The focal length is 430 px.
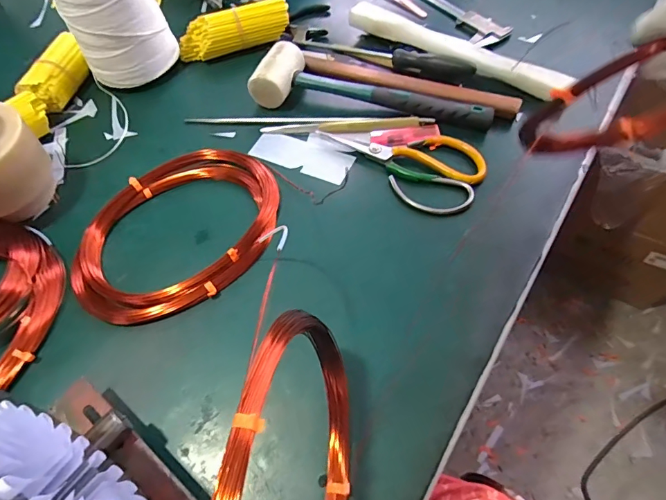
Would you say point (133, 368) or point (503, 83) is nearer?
point (133, 368)

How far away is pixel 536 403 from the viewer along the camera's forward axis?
3.477 feet

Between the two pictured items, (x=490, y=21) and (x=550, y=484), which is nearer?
(x=490, y=21)

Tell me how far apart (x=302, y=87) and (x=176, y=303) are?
0.993ft

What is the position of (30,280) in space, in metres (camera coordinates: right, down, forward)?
(-0.292, 0.030, 0.412)

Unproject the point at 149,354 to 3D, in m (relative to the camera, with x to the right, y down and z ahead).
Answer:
(-0.164, 0.094, 0.384)

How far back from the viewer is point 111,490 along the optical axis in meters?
0.238

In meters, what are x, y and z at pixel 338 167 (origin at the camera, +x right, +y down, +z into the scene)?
(0.006, -0.093, 0.478)

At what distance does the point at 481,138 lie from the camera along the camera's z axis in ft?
1.634

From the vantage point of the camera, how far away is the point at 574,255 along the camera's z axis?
1.175 meters

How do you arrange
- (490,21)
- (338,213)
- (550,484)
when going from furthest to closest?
(550,484) > (490,21) > (338,213)

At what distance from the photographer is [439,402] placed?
1.120 ft

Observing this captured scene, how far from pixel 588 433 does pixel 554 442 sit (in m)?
0.089

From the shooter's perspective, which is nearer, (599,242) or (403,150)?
(403,150)

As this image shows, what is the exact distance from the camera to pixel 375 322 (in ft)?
1.257

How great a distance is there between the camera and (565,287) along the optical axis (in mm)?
1222

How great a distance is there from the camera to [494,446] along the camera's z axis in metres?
1.014

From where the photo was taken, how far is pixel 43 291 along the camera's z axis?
1.356ft

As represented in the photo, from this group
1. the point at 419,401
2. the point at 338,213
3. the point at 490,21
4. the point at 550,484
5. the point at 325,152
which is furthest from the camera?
the point at 550,484

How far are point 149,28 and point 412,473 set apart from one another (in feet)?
1.909

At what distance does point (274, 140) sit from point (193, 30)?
0.222 m

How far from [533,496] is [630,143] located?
0.982 metres

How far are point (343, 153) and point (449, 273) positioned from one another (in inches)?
7.34
